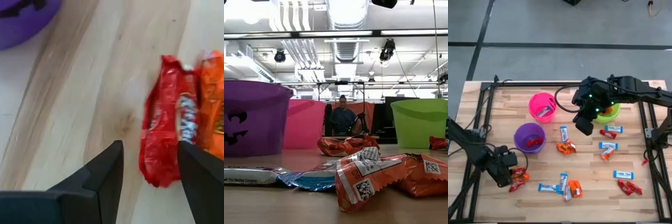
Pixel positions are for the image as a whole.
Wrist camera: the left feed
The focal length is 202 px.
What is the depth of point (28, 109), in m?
0.124
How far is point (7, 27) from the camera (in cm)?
10.4
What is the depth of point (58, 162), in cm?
12.4
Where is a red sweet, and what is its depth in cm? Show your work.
Pixel: (168, 140)
Edge pixels: (164, 186), (176, 59)
Size in pixels = sqrt((176 - 164)^2 + (186 - 59)^2) = 128 px
Real size: about 7.3 cm
Distance = focal length * real size / size in pixels = 202 * 7.3 / 128 = 11.5 cm
